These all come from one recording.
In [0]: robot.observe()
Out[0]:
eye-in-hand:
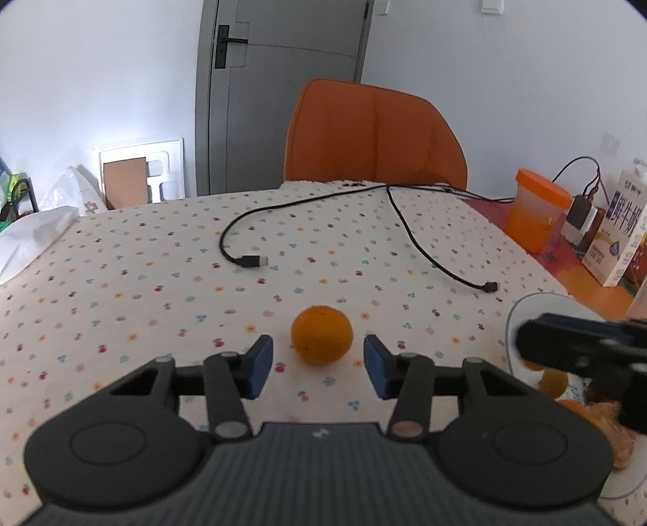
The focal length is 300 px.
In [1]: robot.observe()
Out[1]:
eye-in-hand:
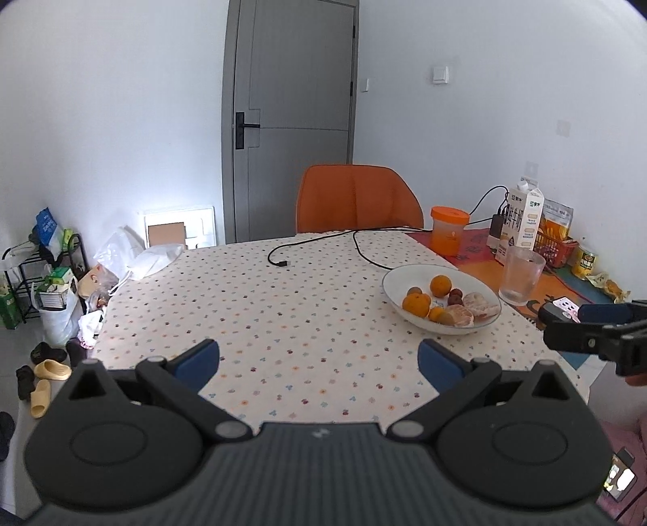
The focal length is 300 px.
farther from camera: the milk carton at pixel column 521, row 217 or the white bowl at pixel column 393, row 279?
milk carton
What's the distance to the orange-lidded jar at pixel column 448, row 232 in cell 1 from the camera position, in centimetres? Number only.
68.7
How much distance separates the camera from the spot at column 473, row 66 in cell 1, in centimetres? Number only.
91.3
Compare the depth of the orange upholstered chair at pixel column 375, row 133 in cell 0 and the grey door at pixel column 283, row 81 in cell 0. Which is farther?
grey door
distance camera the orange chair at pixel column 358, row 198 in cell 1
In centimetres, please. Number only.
104.2
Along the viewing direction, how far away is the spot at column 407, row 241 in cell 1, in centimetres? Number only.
77.6
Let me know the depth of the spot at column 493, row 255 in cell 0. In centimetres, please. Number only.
34.5
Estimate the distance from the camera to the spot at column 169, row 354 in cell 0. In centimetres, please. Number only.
17.8
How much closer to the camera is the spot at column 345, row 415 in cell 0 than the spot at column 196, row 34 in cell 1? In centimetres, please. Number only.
111.2
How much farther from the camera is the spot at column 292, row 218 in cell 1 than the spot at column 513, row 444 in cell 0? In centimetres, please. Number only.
197.9
